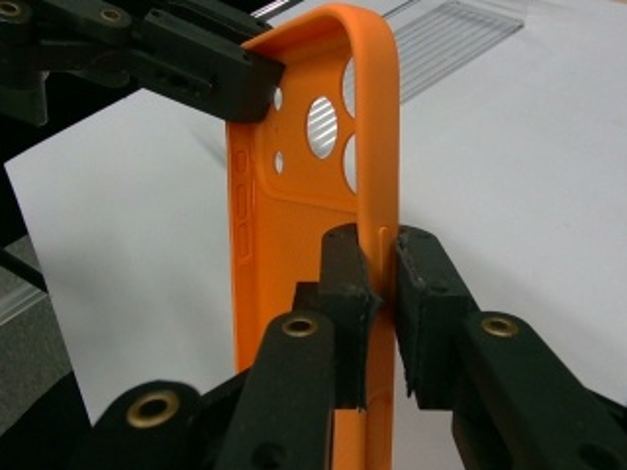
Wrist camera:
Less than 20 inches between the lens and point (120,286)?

Yes.

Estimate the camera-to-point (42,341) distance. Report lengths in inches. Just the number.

47.7

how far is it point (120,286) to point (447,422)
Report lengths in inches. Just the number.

8.5

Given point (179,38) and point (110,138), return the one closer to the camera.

point (179,38)

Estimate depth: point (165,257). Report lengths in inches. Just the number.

11.5

